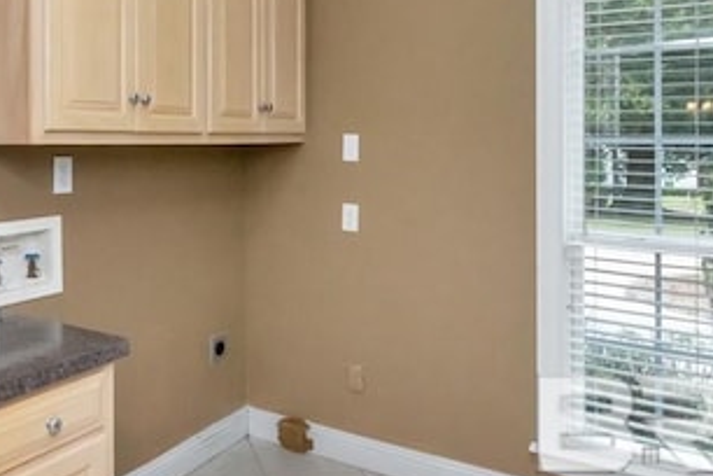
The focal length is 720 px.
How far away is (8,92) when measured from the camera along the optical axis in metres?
1.75

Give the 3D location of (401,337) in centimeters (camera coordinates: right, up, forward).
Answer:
(16, -39, 300)

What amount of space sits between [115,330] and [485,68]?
65.2 inches

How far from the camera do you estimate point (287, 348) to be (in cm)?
323

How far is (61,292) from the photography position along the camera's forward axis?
2248 millimetres

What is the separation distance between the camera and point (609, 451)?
2736 millimetres

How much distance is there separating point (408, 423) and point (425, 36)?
1.53 metres

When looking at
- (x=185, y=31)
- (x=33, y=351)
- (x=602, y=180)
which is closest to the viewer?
(x=33, y=351)

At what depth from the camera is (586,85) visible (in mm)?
2632

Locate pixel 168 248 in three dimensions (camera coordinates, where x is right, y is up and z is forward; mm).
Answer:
(-733, -41, 2728)

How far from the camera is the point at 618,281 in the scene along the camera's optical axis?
8.76 feet

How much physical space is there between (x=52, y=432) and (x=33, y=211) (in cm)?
87

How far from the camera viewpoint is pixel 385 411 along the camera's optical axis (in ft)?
10.1

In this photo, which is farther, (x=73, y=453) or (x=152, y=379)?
(x=152, y=379)

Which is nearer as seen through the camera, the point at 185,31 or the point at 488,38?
the point at 185,31

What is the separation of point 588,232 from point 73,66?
184cm

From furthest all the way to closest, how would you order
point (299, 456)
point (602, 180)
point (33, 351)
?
1. point (299, 456)
2. point (602, 180)
3. point (33, 351)

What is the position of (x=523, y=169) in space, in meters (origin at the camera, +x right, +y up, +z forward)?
(0.58, 0.26, 2.71)

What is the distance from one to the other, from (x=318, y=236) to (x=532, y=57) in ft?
3.65

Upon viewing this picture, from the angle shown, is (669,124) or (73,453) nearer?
(73,453)

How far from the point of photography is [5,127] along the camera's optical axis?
1769 millimetres

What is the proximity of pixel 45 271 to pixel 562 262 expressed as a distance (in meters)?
1.77

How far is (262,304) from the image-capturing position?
326 centimetres
